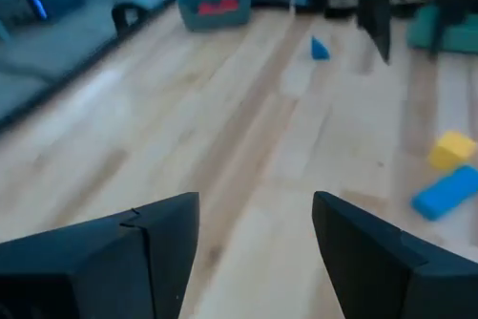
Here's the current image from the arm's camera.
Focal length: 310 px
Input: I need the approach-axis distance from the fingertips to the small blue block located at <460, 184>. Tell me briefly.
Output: Still 18.4 centimeters.
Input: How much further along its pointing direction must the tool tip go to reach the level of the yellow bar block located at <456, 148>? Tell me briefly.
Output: About 20.8 centimeters.
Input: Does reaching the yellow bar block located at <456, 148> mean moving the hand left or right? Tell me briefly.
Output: From what I can see, right.
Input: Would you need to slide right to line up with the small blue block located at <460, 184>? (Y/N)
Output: Y
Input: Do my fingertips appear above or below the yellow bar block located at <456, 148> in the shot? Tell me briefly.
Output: The fingertips appear below the yellow bar block located at <456, 148> in the shot.
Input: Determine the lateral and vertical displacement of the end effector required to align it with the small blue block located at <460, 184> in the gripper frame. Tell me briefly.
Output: Go 22.4 centimeters right and 8.0 centimeters down.
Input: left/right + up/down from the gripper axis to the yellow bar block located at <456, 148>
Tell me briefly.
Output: It's 22.9 centimeters right and 5.0 centimeters down.
